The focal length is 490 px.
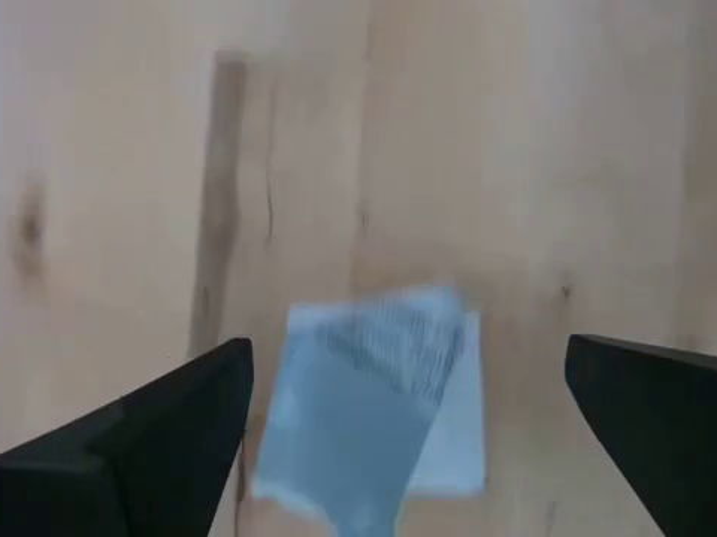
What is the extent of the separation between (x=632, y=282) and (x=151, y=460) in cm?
12.2

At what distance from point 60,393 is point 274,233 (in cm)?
7.7

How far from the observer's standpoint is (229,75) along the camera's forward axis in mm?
139

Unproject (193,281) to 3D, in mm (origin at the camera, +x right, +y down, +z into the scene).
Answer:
(-47, 4, 137)

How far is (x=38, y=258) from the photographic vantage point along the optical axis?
0.461 ft

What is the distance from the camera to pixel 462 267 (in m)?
0.132

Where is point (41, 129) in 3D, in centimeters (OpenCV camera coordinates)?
(-9.4, -4.1, 14.2)

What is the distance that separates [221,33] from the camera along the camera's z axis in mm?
139

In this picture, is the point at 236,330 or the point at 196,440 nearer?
the point at 196,440

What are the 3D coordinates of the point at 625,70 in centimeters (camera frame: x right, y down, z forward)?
(7.3, -5.4, 13.1)

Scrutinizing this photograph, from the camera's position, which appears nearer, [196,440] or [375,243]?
[196,440]

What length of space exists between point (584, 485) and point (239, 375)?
0.097m

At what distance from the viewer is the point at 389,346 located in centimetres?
12.6

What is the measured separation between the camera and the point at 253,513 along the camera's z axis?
0.133 metres

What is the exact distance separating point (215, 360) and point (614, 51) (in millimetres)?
131

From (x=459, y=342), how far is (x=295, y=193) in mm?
61

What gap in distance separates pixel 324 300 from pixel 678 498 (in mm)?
89

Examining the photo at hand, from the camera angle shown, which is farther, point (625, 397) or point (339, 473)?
point (339, 473)

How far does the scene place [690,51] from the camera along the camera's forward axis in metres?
0.130

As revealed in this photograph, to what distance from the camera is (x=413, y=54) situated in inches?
5.33

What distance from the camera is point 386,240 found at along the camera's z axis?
13.4cm
